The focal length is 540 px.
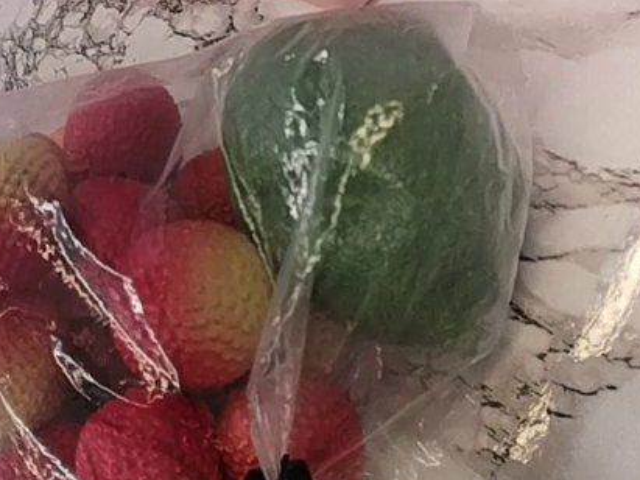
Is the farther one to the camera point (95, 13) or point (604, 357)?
point (95, 13)

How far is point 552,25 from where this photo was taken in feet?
0.493

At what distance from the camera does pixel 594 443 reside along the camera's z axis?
0.116 m

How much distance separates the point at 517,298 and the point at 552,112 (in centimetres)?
5.4

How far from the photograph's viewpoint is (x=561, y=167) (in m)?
0.139

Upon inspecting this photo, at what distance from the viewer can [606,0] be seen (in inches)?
5.62

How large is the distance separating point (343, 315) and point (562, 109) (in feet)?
0.298

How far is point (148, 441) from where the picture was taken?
0.101 meters

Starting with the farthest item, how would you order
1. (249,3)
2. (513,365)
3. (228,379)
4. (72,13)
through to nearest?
(72,13), (249,3), (513,365), (228,379)

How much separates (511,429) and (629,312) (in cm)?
4.2

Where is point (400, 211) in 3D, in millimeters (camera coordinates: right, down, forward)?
(16, -6, 104)

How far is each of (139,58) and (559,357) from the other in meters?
0.227

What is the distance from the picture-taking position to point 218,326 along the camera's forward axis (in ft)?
0.348

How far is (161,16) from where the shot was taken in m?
0.249

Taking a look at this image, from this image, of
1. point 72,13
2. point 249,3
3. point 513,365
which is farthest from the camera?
point 72,13

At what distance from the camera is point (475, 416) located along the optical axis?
132 millimetres

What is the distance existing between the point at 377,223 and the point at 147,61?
18.2 centimetres

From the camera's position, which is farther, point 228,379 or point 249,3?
point 249,3

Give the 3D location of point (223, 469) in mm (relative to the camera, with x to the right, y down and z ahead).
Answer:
(-19, 48, 104)

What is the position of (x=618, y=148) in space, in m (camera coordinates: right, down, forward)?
(0.083, -0.024, 0.132)

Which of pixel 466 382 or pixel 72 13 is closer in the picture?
pixel 466 382

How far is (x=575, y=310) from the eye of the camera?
128 millimetres

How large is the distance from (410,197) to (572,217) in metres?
0.059
